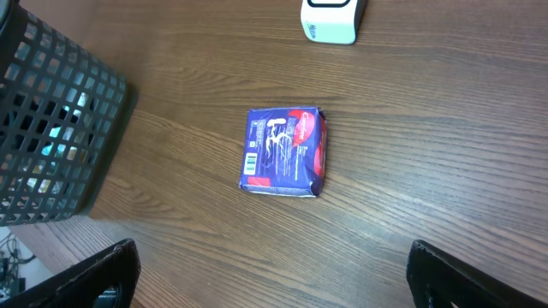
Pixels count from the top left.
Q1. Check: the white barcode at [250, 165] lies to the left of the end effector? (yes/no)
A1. Yes

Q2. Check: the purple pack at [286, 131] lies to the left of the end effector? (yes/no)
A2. No

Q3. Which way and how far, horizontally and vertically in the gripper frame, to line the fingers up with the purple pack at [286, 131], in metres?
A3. right 0.020, then down 0.069

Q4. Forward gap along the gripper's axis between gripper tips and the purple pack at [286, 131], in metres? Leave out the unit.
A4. 0.309

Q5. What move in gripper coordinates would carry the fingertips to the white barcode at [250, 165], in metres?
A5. left 0.034, then down 0.122, then forward 0.305

